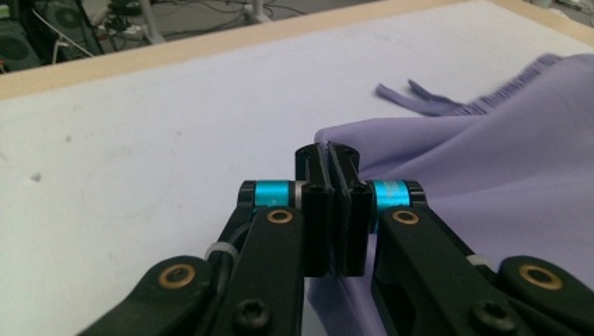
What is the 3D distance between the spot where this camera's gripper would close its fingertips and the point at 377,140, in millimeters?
75

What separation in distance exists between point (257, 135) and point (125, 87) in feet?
0.391

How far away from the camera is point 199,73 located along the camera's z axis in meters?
0.257

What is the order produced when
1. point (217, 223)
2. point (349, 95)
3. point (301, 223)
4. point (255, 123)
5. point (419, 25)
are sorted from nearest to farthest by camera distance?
point (301, 223) → point (217, 223) → point (255, 123) → point (349, 95) → point (419, 25)

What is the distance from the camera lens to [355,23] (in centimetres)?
33.8

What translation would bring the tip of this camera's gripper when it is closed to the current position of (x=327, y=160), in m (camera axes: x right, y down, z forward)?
(0.001, -0.010, -0.007)

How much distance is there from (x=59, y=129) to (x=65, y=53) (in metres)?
1.327

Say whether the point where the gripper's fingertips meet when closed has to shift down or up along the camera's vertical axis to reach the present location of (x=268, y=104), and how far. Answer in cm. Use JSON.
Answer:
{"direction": "up", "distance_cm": 5.6}

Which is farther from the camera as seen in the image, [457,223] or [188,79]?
[188,79]

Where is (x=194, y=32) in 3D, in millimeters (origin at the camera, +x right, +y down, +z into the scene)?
(-568, -745, 1667)

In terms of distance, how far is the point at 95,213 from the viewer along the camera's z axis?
16.4 centimetres

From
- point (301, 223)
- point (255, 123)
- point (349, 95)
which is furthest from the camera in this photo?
point (349, 95)

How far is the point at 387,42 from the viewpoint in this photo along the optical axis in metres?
0.311

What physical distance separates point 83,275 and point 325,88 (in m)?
0.202

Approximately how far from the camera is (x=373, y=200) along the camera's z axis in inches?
3.45

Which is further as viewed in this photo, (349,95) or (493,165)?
(349,95)

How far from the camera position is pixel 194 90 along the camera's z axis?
9.49 inches

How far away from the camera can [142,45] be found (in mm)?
1562

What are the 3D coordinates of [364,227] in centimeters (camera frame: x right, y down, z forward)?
(1.9, 1.7, 8.4)

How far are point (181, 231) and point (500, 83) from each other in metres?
0.292

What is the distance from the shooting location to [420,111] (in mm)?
238

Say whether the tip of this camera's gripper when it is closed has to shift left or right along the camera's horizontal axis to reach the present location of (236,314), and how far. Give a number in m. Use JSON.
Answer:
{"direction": "left", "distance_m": 0.019}

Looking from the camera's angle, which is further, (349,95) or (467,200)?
(349,95)

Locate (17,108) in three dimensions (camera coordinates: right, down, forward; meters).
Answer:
(-0.201, -0.043, 0.217)

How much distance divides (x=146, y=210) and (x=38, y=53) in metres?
1.310

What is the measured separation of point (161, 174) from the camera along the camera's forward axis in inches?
7.26

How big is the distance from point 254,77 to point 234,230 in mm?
200
